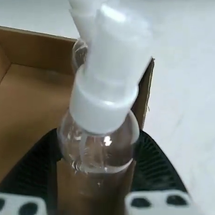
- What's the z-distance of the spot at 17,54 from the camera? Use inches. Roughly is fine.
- 8 in.
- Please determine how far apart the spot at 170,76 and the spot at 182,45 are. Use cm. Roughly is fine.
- 5 cm.
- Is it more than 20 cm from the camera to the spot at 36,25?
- Yes.
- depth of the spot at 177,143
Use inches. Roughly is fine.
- 8 in.
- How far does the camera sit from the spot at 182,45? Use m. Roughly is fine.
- 0.26 m.
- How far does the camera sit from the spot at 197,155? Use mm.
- 203 mm.
